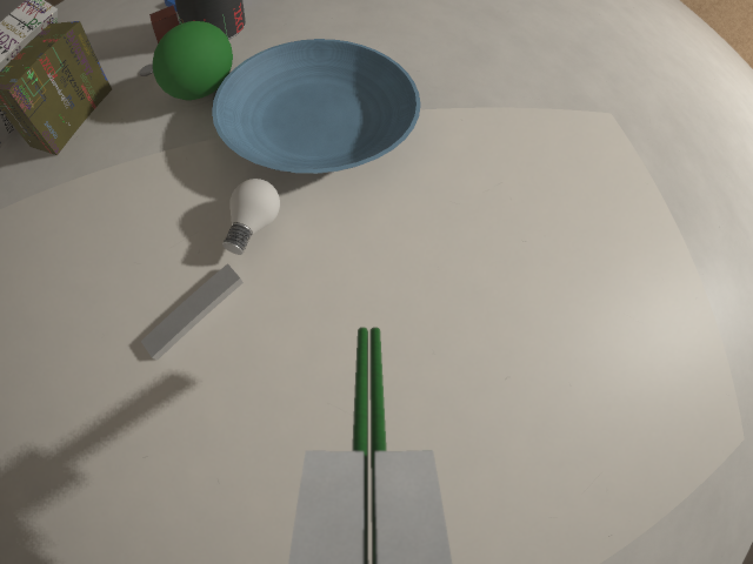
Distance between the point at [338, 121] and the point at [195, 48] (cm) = 12 cm
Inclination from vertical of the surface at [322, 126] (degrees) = 90°
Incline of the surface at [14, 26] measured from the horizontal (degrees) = 35°
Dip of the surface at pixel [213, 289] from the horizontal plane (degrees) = 1°
